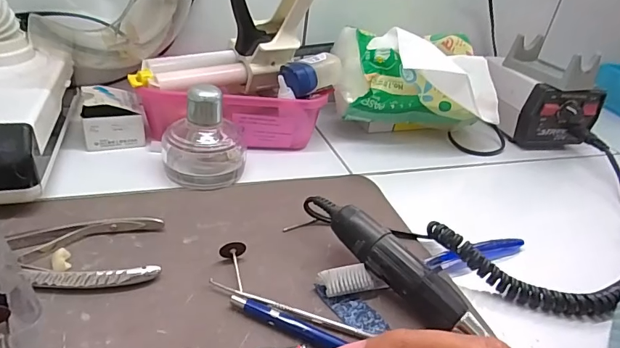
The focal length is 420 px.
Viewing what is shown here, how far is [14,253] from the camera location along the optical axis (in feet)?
0.917

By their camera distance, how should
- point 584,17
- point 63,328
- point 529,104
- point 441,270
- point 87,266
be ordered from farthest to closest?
point 584,17 → point 529,104 → point 441,270 → point 87,266 → point 63,328

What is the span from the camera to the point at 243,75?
0.446 m

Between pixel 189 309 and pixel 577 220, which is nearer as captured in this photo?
pixel 189 309

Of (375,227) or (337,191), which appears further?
(337,191)

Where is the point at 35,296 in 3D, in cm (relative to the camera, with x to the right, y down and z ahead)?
(-16.5, 7.4, 25.4)

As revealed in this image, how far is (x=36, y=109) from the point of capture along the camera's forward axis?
331 millimetres

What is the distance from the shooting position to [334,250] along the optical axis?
0.327 meters

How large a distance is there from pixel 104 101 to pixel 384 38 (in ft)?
0.964

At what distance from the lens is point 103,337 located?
0.792 feet

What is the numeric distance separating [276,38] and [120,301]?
0.290 m

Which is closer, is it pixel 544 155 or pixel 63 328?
pixel 63 328

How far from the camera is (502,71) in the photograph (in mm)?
549

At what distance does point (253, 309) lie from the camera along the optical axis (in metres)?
0.263

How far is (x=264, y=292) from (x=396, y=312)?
9.0 centimetres

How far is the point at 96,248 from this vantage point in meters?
0.299

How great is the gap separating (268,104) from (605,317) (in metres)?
0.331

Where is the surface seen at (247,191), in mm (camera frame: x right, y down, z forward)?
(-56, 16, 381)

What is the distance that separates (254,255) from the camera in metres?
0.312

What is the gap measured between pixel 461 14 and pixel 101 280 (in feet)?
1.884

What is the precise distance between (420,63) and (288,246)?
0.238m

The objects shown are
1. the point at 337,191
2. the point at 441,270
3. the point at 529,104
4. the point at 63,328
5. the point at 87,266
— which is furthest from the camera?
the point at 529,104

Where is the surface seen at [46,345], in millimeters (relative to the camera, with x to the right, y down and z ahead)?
(-144, 94, 231)
